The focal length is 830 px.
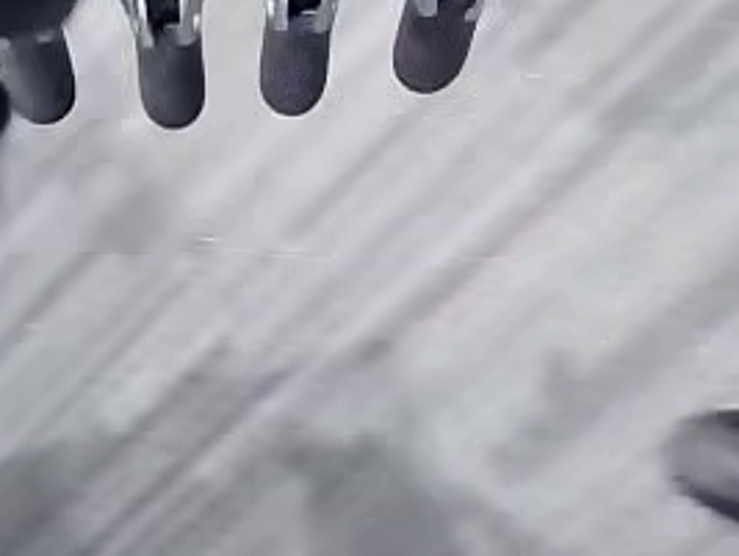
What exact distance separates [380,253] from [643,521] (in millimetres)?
251

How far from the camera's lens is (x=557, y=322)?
2.111 feet

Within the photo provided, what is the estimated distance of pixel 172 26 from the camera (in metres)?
0.153

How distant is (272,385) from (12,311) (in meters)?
0.292

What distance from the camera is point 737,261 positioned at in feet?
2.041

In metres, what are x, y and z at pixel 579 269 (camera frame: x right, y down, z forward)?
(0.141, -0.007, 0.646)

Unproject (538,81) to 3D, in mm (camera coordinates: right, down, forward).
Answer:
(121, -148, 676)

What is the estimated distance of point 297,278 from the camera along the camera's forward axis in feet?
2.317

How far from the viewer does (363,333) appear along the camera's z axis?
2.236 feet

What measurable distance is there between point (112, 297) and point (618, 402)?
420 millimetres

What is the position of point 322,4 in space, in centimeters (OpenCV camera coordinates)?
(-0.9, -5.1, 15.8)

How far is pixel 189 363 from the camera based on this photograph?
72.0 centimetres

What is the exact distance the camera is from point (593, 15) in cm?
67.4

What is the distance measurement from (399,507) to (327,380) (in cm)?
10.7

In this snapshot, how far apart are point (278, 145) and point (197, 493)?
0.307 metres

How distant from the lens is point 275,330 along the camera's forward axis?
70.2cm

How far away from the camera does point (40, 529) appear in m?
0.732

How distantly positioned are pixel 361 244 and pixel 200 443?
8.45 inches
